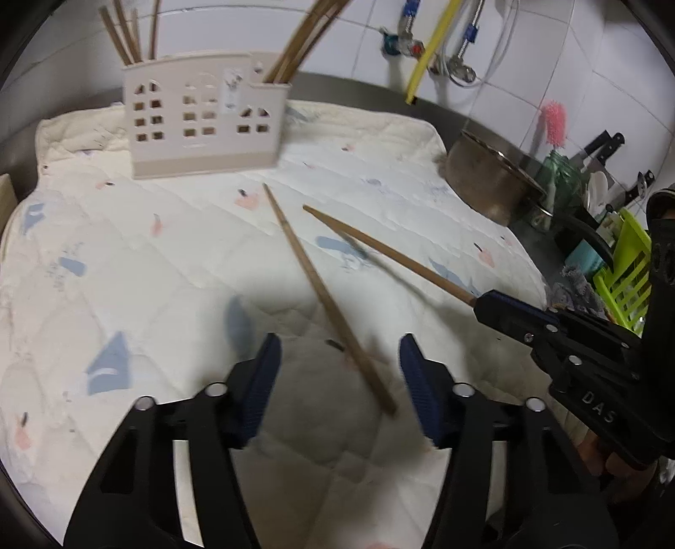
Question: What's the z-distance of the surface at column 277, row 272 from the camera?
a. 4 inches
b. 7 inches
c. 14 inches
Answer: b.

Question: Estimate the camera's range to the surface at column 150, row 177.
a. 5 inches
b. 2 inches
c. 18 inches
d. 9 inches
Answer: d.

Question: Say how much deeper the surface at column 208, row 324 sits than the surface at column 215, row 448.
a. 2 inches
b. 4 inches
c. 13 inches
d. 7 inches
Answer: b.

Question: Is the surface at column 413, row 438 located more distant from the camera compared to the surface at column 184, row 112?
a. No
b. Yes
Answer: a.

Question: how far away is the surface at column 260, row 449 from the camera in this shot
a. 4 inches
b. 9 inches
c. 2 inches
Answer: a.

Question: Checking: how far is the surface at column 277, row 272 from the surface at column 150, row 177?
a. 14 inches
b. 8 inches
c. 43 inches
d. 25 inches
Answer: b.

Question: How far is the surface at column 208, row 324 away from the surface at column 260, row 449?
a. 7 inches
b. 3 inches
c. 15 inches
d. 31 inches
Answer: b.

